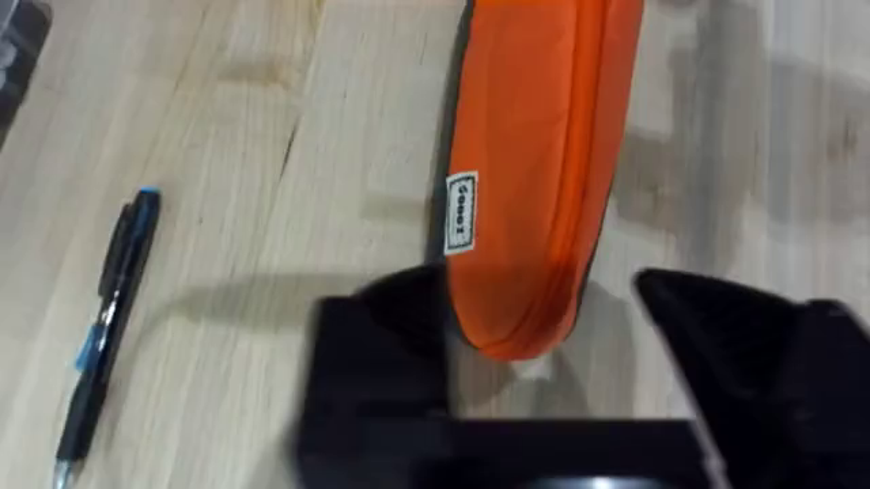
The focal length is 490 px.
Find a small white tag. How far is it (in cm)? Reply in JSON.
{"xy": [460, 223], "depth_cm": 23.0}
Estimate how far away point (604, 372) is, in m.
0.266
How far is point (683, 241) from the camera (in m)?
0.288
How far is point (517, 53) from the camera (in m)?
0.214
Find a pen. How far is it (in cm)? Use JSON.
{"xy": [137, 222], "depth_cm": 24.3}
